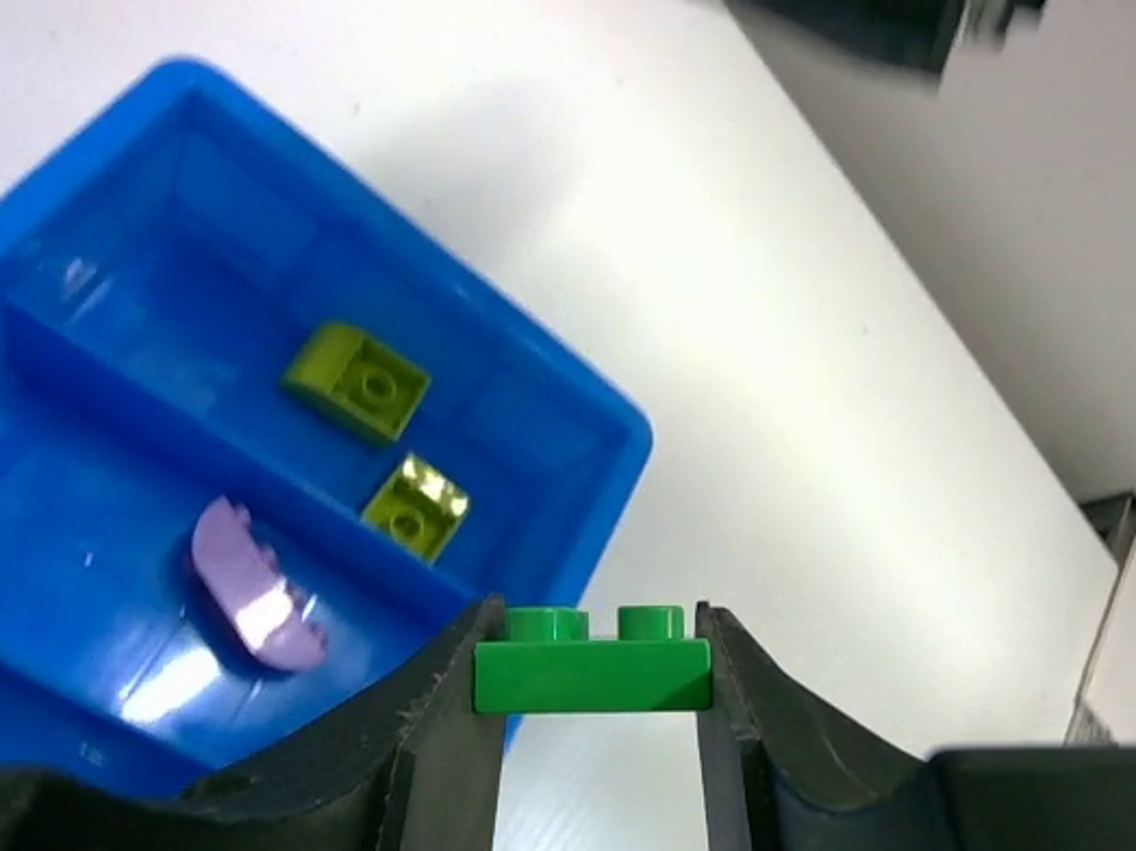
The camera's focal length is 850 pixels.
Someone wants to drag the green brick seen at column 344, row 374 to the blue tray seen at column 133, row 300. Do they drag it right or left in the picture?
left
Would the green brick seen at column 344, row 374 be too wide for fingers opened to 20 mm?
yes
